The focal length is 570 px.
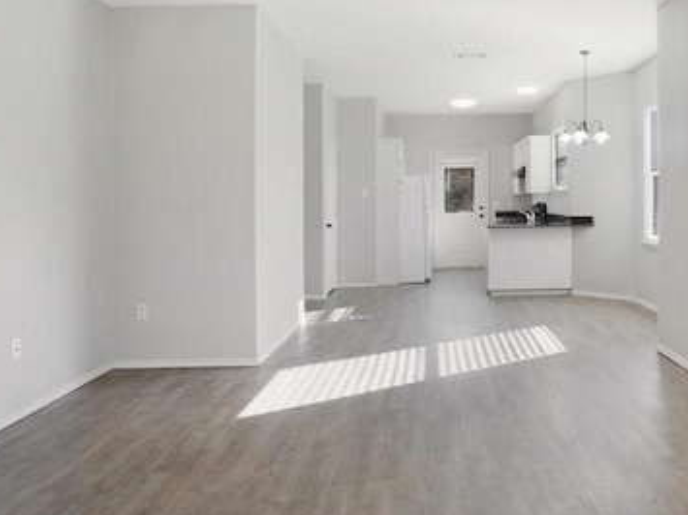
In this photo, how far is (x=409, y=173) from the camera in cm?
961

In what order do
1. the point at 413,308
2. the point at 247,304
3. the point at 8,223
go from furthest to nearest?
the point at 413,308 > the point at 247,304 > the point at 8,223

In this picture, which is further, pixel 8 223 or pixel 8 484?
pixel 8 223

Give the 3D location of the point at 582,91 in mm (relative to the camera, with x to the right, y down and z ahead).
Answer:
(2932, -2035, 6492)

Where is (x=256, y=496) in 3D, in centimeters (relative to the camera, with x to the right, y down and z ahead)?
(-33, 96, 250)

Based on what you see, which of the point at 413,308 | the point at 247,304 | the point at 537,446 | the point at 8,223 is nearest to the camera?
the point at 537,446

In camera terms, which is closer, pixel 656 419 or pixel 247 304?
pixel 656 419

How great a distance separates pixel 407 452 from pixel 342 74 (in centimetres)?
473

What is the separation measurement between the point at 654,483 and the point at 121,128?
4060 millimetres

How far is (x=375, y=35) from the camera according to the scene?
16.0 ft

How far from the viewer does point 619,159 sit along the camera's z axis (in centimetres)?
621

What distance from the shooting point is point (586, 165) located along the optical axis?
6531 millimetres

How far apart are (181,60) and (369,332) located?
2.75 m

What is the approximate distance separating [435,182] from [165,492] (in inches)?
304

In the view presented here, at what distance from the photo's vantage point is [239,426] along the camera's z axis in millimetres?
3278

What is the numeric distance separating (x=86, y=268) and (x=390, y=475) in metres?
2.69

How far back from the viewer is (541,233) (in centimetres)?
678

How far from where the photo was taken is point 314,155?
22.9ft

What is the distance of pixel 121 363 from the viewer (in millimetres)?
4597

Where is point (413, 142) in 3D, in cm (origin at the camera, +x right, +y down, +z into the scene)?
(121, -197, 949)

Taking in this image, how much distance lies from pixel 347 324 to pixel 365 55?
2.66 m

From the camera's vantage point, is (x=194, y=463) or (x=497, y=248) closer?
(x=194, y=463)

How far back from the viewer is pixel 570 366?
3.94 meters
